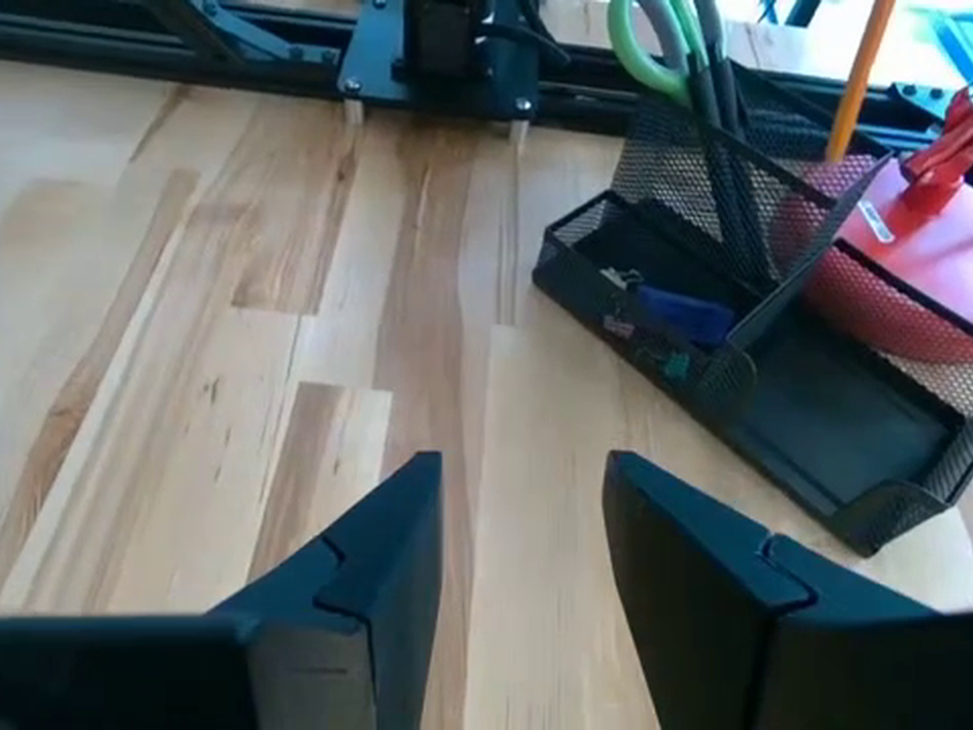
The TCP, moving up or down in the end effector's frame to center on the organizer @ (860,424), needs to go 83 millimetres down.
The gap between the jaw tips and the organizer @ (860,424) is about 276 millimetres.
